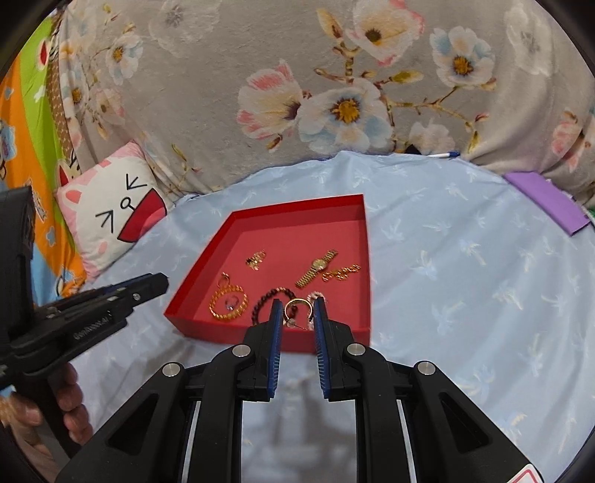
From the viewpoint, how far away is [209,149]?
564 mm

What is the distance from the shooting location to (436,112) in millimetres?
391

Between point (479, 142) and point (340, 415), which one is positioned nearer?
point (340, 415)

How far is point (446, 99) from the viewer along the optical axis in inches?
14.02

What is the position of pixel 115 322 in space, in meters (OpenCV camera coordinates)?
(-0.103, 0.041, 0.094)

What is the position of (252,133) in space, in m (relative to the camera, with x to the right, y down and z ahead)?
(-0.118, -0.295, 0.524)

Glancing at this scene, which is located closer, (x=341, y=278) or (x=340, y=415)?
(x=340, y=415)

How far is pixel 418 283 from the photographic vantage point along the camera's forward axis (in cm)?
25.1

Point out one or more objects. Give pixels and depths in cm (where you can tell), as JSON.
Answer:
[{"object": "pen", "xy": [444, 155]}, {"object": "white cat-face cushion", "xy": [111, 215], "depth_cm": 48.9}, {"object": "red tray", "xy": [366, 260]}, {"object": "watch", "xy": [317, 268], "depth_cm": 30.7}, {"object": "dark bead bracelet", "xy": [266, 297]}]

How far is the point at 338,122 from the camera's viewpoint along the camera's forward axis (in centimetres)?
47.6

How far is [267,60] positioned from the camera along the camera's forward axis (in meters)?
0.366

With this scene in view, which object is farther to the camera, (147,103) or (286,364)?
(147,103)

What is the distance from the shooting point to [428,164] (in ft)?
1.346

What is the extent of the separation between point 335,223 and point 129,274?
47.9 centimetres

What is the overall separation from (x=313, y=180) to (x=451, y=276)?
347 millimetres

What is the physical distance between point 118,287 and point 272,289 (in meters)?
0.194

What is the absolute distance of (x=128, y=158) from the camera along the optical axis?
55.0 cm

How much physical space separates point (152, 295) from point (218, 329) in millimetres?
91
